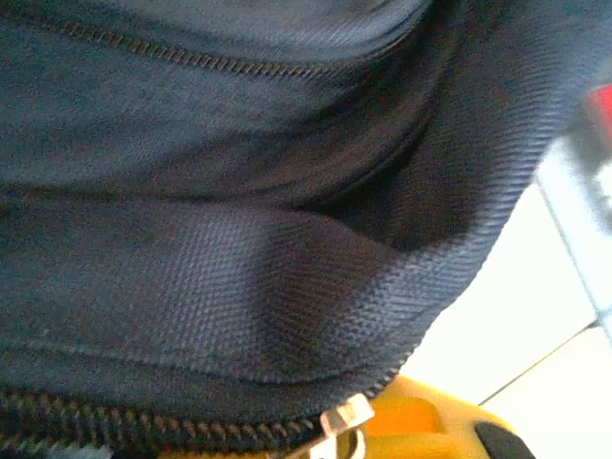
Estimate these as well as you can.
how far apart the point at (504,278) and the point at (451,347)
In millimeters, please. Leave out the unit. 46
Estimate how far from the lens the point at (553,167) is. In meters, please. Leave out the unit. 0.237
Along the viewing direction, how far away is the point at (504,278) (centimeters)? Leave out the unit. 21.5
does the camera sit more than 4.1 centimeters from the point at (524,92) Yep
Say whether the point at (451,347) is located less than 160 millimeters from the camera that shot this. Nope
